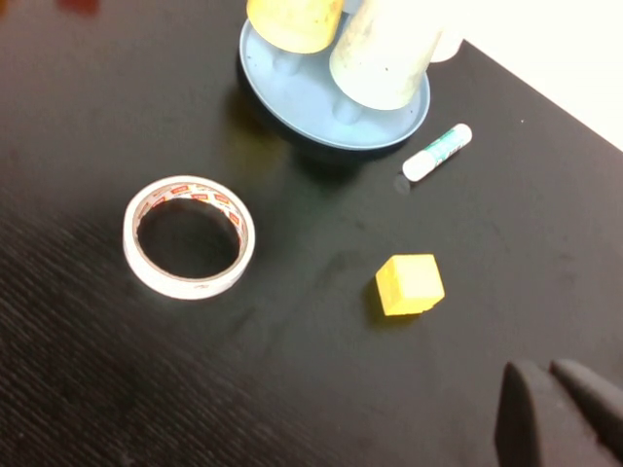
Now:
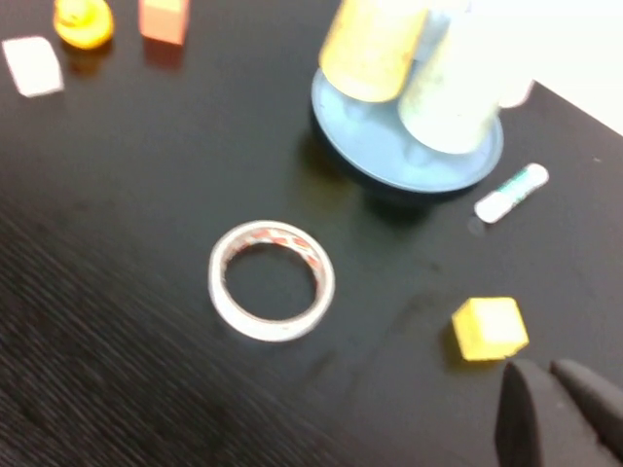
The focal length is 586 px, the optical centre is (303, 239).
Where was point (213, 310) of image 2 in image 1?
[127, 268]
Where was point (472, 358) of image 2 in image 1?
[392, 314]
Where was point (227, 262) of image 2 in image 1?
[142, 218]
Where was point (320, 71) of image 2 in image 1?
[248, 20]
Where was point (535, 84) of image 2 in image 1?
[465, 42]
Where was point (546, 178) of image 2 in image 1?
[470, 137]
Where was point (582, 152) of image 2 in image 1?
[509, 113]
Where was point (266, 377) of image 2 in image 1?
[182, 337]
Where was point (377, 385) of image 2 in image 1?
[297, 343]
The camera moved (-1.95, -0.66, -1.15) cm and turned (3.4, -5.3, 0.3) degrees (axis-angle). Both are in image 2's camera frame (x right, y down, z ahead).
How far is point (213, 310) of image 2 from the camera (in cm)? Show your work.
Match in image 1: (127, 268)
Lens distortion: small
Corrected for the turn = (127, 268) rotated by (-3.4, 5.3, -0.3) degrees = (184, 303)
Shift in x = 184 - 213 = -29 px
Pixels from centre = 184 - 303 = -119 px
Depth = (focal length · move right - pixels from centre · move ahead) / shift = (586 · (-1.95) - (-119) · (-1.15)) / (-29) = (-1142.7 - 136.85) / (-29) = -1279.55 / (-29) = 44.1 cm
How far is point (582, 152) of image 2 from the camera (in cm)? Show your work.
Match in image 1: (509, 113)
Lens distortion: small
Corrected for the turn = (509, 113) rotated by (-3.4, 5.3, -0.3) degrees = (569, 144)
Shift in x = 569 - 582 = -13 px
Pixels from centre = 569 - 303 = 266 px
Depth = (focal length · move right - pixels from centre · move ahead) / shift = (586 · (-1.95) - 266 · (-1.15)) / (-13) = (-1142.7 - (-305.9)) / (-13) = -836.8 / (-13) = 64.4 cm
